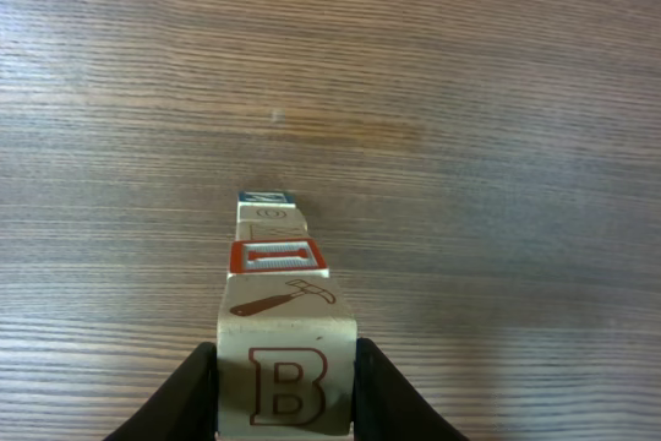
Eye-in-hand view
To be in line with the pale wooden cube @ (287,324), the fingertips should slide 0.1 centimeters right.
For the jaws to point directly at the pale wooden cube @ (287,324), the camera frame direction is up.
